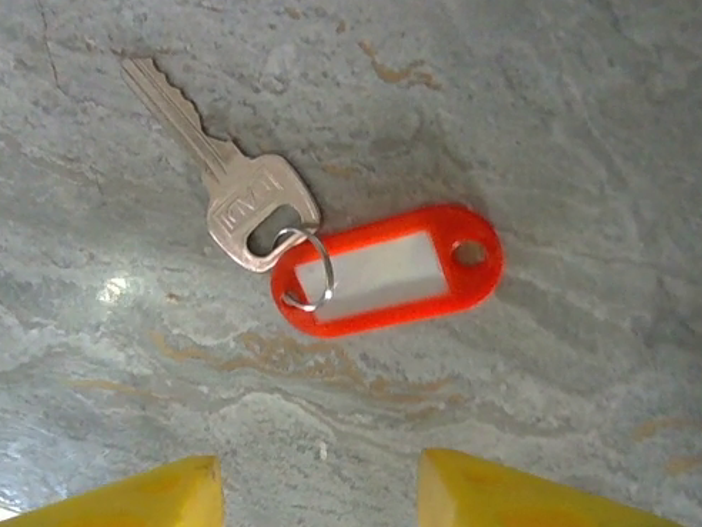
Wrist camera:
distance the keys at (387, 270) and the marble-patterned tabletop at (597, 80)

It's about 2.0 in.

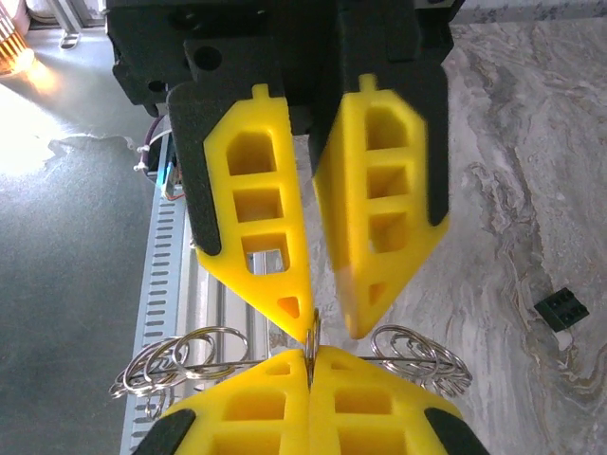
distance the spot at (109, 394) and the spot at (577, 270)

It's about 19.4 in.

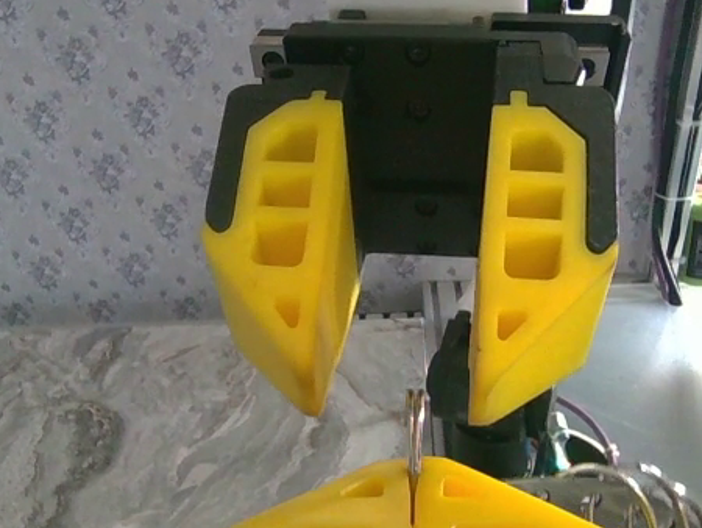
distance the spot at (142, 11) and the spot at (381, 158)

It's about 23.3 in.

